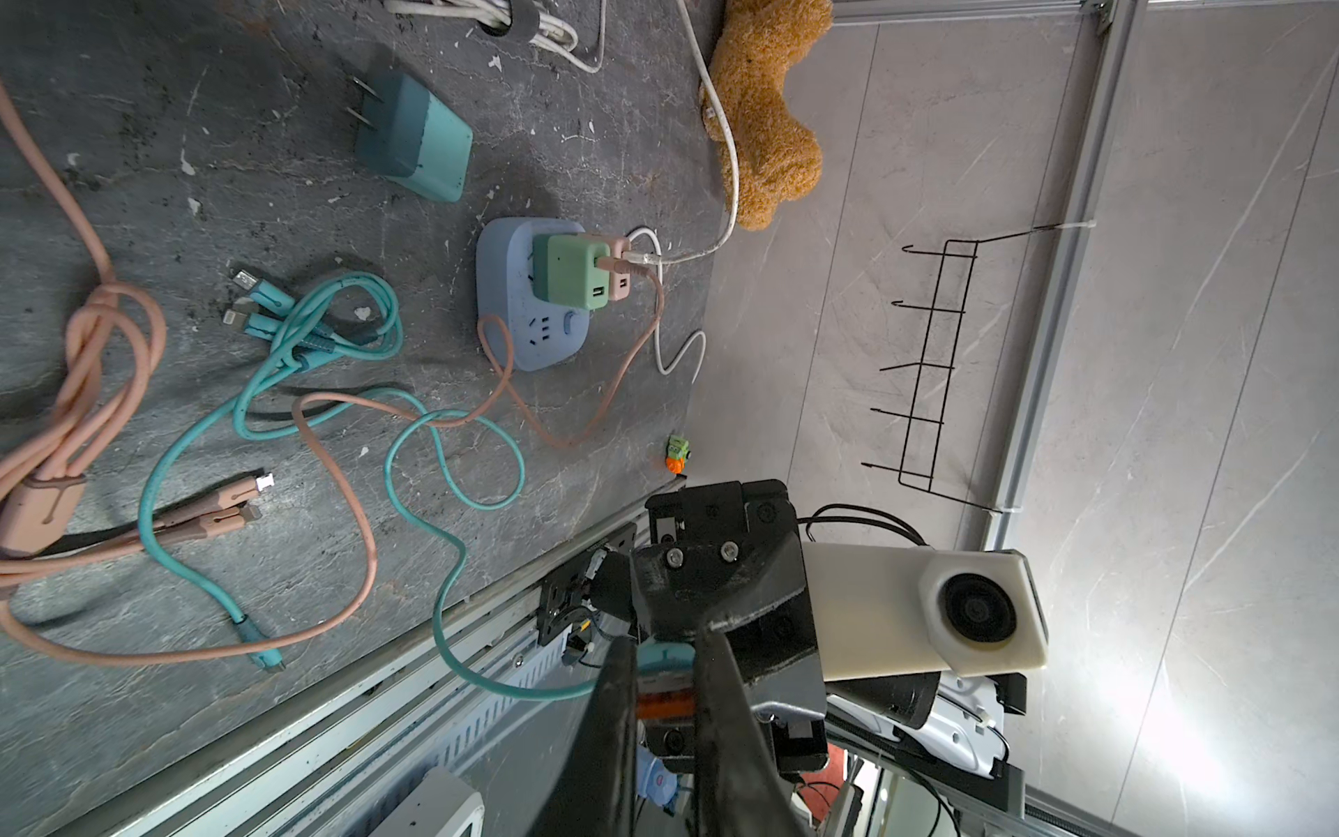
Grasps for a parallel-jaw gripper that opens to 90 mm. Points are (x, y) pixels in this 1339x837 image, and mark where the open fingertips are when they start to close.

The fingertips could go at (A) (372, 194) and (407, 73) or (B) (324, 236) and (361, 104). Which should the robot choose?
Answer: A

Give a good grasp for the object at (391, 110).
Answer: [[381, 225], [423, 60]]

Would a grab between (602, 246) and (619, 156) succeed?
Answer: No

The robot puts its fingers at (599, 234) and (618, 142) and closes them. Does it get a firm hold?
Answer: No

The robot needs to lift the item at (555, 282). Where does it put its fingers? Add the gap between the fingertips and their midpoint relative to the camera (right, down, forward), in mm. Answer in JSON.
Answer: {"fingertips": [[589, 218], [610, 341]], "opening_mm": 79, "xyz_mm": [-42, -67, 292]}

